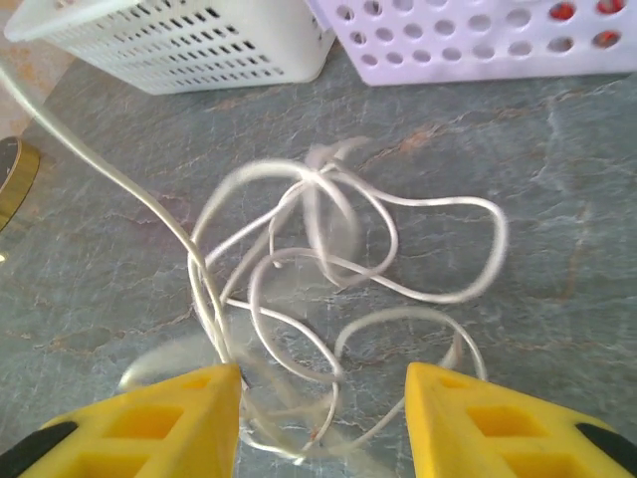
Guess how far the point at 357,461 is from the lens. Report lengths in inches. I'd estimate 5.7 in.
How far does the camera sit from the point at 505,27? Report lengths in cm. I'd say 15.7 cm.
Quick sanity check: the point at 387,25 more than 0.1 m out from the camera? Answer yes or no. yes
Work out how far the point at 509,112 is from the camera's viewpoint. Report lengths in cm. Depth: 18.1 cm.
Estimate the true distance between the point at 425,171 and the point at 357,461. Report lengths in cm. About 12.8 cm.
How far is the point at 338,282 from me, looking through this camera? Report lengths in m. 0.183 m or so.
